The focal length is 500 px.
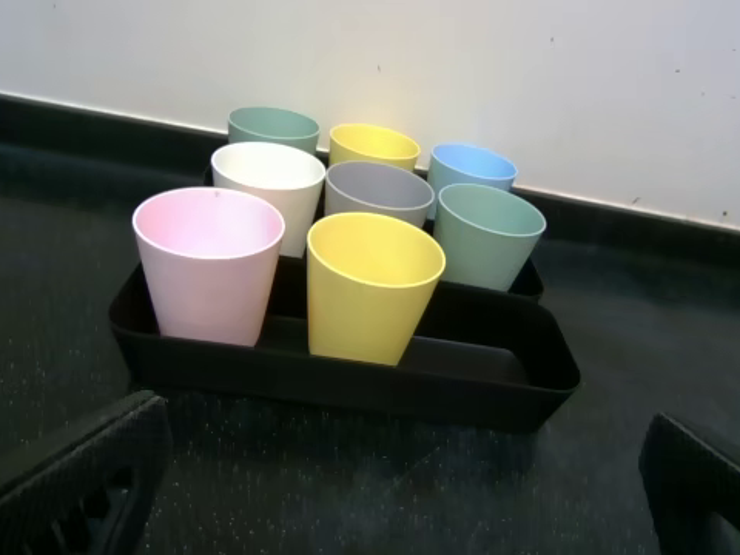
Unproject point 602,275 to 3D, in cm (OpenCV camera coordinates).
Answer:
(23.2, -0.2, 49.3)

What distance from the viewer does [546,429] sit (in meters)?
0.308

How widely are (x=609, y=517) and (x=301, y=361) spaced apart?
0.185 m

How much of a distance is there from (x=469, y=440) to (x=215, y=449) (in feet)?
0.462

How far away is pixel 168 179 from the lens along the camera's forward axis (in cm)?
47.9

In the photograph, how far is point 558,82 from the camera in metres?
0.465

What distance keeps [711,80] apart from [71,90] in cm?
60.1

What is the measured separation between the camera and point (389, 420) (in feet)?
0.950

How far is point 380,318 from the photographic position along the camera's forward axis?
260 mm

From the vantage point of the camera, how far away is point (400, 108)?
0.475m

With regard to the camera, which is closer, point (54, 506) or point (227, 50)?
point (54, 506)

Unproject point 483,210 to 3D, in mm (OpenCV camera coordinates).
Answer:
(88, -52, 384)

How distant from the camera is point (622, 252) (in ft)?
1.804

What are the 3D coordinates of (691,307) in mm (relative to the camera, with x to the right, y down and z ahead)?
(314, 29, 477)

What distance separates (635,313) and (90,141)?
1.735 ft

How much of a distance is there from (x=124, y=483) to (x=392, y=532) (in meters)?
0.180

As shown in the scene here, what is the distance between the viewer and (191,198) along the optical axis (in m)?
0.289

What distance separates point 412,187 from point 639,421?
0.739 ft

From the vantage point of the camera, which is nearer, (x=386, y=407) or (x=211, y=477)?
(x=211, y=477)

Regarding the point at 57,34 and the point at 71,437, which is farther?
the point at 57,34

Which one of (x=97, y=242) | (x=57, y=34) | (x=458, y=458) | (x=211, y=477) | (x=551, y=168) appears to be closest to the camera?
(x=211, y=477)

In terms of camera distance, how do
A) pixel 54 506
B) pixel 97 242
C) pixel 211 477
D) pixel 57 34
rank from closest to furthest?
pixel 54 506, pixel 211 477, pixel 97 242, pixel 57 34

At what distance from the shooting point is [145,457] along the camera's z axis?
0.090 m
